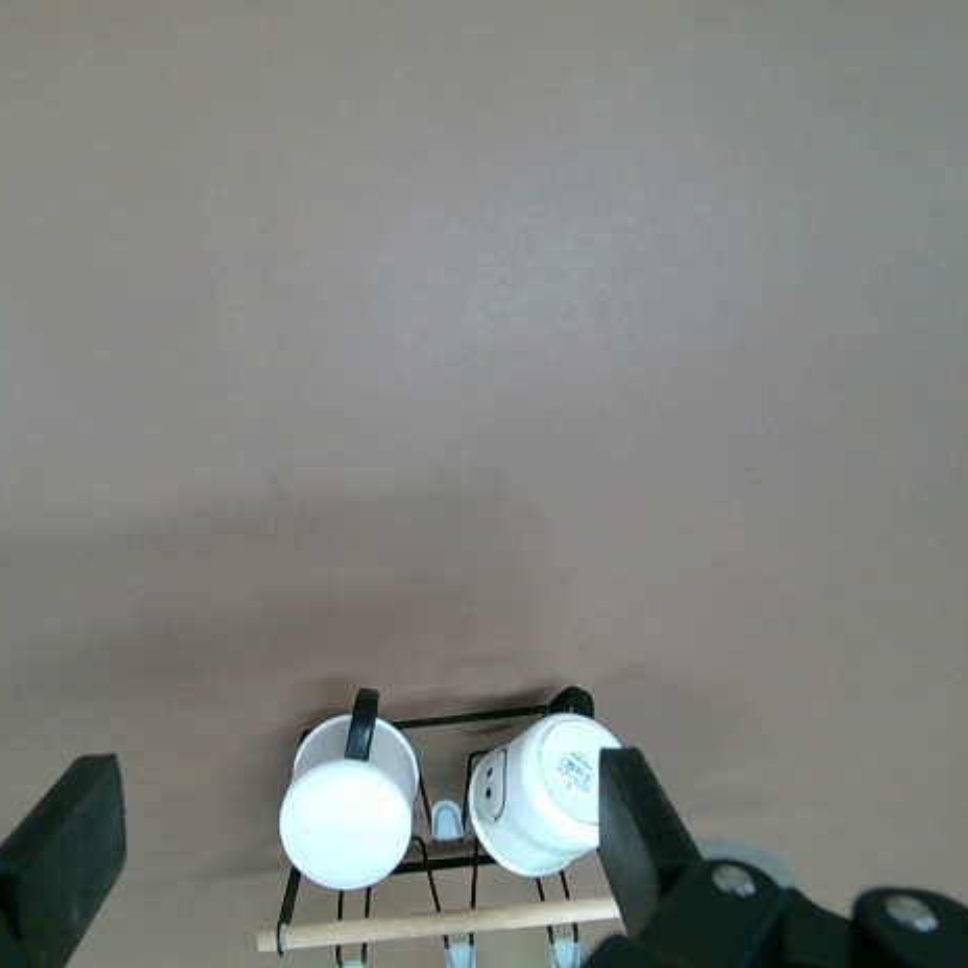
Input: Report the distance the cup at (357, 770) lies ahead of the fingertips along the gripper's heading. I need it in centimetres. Number only.
Output: 33.9
Input: How far do I shift left or right to line up with the cup at (357, 770) in centimetres? Number only. Count right as positive.
Output: -2.4
Input: What's the vertical misalignment between the gripper heading and the cup at (357, 770), seen in the wrist cam in centimetres? Number only. Count up as positive.
Output: -17.4
